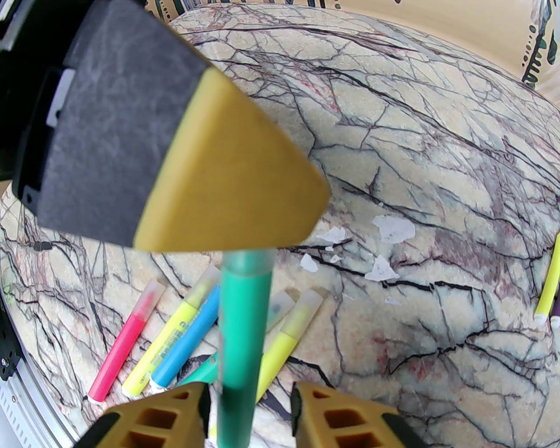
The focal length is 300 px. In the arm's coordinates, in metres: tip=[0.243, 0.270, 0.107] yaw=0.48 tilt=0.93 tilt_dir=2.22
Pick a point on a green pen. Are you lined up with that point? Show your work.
Green pen: at (243, 333)
Going straight down, the gripper lands at: (258, 372)
Offset right in the picture ≈ 0.000 m
Offset up in the picture ≈ 0.013 m
Picture right, in the arm's axes = (cos(yaw), sin(yaw)) = (cos(0.48), sin(0.48)) = (0.887, 0.462)
Picture up, in the arm's axes = (-sin(yaw), cos(yaw)) = (-0.462, 0.887)
Move = offset right · picture right + offset up · picture up = 0.000 · (0.887, 0.462) + 0.013 · (-0.462, 0.887) = (-0.006, 0.012) m
Target = tip + move = (0.243, 0.270) + (-0.006, 0.012) = (0.237, 0.282) m
Distance to move = √((-0.006)² + 0.012²) = 0.013 m
Lined up (within 0.02 m)? 0.013 < 0.02, so yes
